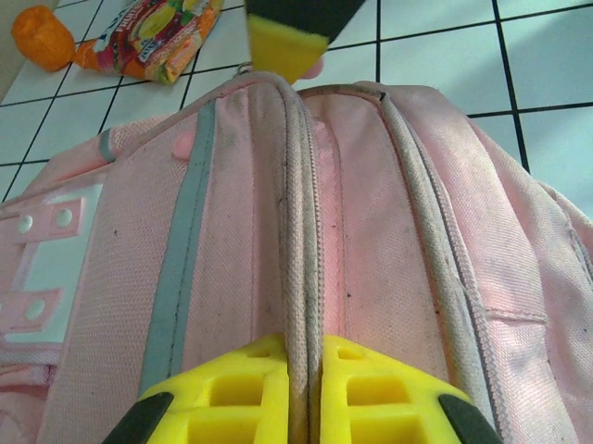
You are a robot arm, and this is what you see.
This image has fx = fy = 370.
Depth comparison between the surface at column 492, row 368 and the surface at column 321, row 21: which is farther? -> surface at column 321, row 21
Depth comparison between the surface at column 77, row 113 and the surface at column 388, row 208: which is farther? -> surface at column 77, row 113
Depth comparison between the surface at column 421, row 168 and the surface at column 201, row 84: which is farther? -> surface at column 201, row 84
